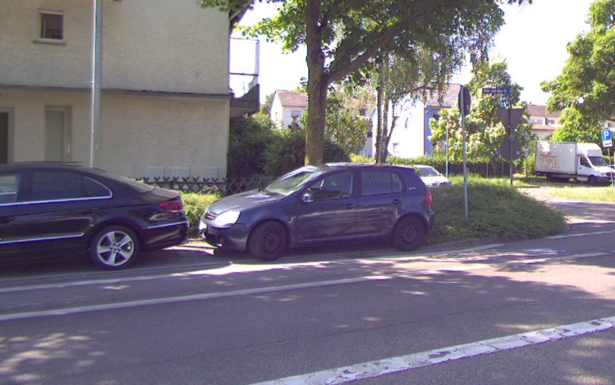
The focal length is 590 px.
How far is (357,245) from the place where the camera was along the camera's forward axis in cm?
1034

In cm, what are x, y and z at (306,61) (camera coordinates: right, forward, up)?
(0, 1304, 279)

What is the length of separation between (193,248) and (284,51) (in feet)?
25.3

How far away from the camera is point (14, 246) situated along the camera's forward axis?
8.43 metres

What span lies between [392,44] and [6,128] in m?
10.9

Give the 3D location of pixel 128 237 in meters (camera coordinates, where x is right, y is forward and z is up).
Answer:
(-2.53, 9.05, -0.60)

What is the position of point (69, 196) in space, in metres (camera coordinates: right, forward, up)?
(-3.22, 8.74, -0.03)

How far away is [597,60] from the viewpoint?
87.1 feet

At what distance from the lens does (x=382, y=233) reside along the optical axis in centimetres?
1040

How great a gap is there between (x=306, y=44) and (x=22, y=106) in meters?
9.07

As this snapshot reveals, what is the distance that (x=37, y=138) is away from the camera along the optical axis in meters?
17.7

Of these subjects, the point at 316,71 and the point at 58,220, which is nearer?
the point at 58,220

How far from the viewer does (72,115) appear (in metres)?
17.9

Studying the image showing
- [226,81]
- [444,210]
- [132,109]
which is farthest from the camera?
[226,81]

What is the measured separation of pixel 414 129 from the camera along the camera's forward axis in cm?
5935

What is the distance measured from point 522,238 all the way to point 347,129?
47.2ft

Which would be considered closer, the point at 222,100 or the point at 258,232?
the point at 258,232

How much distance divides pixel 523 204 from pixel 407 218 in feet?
13.3

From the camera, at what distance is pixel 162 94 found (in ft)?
59.5

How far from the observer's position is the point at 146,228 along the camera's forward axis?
9040 millimetres

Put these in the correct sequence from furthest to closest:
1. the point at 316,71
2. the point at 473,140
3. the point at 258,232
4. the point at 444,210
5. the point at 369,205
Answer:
the point at 473,140 → the point at 316,71 → the point at 444,210 → the point at 369,205 → the point at 258,232

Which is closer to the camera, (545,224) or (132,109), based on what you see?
(545,224)

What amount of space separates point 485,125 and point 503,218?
3194 cm
